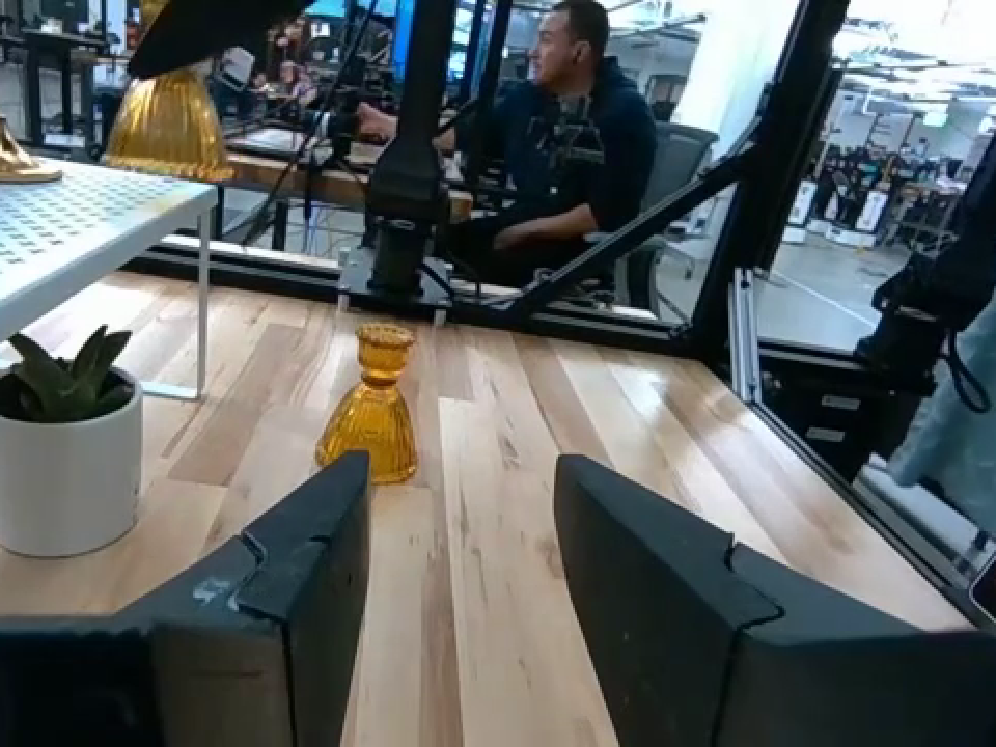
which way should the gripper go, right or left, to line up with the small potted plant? left
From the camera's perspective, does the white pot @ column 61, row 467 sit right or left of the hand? left
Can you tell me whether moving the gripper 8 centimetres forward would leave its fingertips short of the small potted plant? yes
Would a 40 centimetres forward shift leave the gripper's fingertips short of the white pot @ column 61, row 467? no
